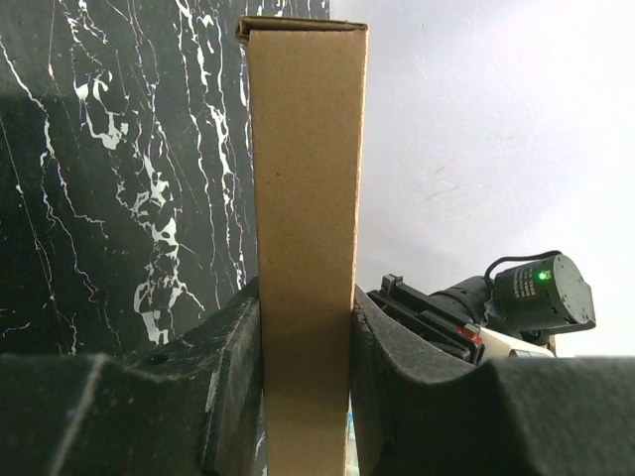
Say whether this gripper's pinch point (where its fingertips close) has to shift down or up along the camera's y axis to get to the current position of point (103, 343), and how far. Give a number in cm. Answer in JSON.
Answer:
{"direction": "down", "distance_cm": 4.6}

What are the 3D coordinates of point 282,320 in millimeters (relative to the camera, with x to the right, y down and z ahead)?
(-9, 25, 120)

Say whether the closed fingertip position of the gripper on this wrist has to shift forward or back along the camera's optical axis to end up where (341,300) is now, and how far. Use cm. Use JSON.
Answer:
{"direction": "back", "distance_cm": 3.2}

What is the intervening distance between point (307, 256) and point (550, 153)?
72.3 cm

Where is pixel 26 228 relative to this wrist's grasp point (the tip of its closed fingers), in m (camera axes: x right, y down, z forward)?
(-0.138, -0.025, 0.040)

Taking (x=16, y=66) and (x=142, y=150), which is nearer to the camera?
(x=16, y=66)

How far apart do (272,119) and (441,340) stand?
238 millimetres

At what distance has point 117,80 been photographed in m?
0.236

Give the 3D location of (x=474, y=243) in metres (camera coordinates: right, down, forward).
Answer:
(0.326, 0.006, 0.769)

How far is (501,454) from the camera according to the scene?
36mm

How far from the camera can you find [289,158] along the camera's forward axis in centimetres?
10.1

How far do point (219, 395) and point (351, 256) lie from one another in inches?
2.13

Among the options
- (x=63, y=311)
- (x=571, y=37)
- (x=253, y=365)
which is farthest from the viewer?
(x=571, y=37)

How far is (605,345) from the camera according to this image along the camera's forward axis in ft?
2.484

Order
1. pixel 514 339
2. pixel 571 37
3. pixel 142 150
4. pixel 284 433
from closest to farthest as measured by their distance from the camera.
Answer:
pixel 284 433
pixel 142 150
pixel 514 339
pixel 571 37

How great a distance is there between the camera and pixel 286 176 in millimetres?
103

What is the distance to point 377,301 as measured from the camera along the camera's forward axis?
12.67 inches

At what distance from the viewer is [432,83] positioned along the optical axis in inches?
27.26

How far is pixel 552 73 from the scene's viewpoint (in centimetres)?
64.0

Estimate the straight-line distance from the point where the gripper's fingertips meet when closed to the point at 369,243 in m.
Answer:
0.697

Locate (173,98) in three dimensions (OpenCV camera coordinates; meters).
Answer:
(-0.102, -0.106, 0.288)

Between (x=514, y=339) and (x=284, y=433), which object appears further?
(x=514, y=339)

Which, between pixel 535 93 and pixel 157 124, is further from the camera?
pixel 535 93

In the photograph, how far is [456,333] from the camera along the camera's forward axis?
0.281m

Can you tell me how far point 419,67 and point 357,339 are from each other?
696 millimetres

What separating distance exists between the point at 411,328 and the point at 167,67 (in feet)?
0.870

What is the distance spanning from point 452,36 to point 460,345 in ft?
1.931
